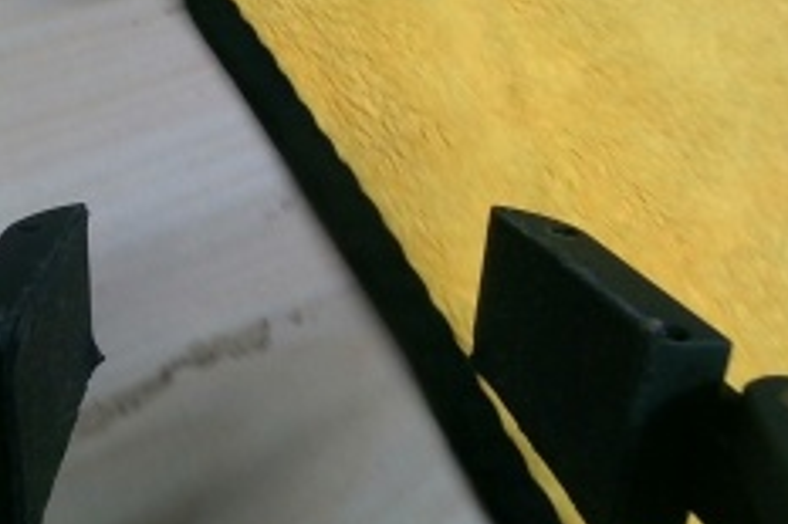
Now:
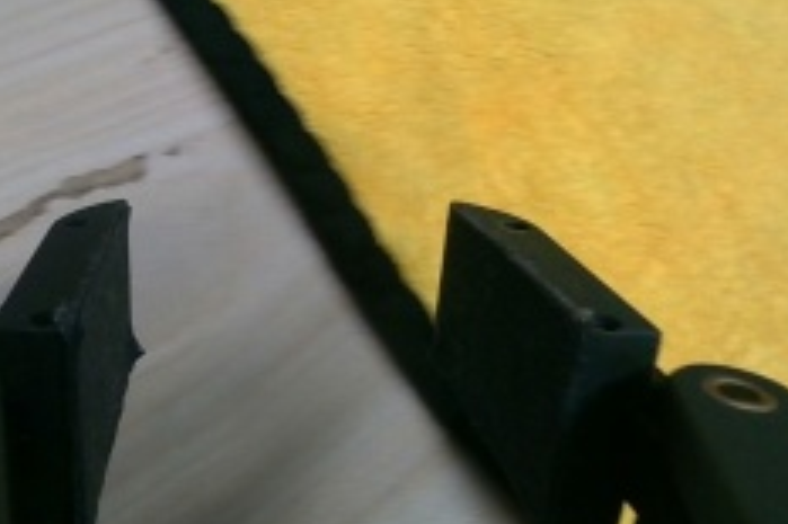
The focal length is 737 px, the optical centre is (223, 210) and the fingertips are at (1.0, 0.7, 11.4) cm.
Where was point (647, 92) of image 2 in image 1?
[773, 264]
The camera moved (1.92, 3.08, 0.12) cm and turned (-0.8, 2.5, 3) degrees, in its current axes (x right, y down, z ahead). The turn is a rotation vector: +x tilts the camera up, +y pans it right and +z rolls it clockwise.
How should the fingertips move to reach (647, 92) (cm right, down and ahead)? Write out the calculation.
In image 1: (773, 264)
Lens distortion: small
Corrected for the turn = (773, 264) rotated by (0.8, -2.5, -3) degrees = (726, 225)
Shift in y = 225 - 92 = 133 px
Pixels from centre = 225 - 210 = 15 px
Depth = (focal length * move down - pixels from centre * move ahead) / shift = (737 * 3.08 - 15 * 0.12) / 133 = (2269.96 - 1.8) / 133 = 2268.16 / 133 = 17.1 cm
Right of the camera = (x - centre x) * depth / focal length = (647 - 223) * 17.1 / 737 = 9.8 cm
Down from the camera = (y - centre y) * depth / focal length = (92 - 210) * 17.1 / 737 = -2.7 cm
From the fingertips = (right, down, depth) - fingertips = (9.8, -2.7, 17.1) - (1.0, 0.7, 11.4) = (8.8, -3.4, 5.7) cm
If I closed now, would that point be between the fingertips? no
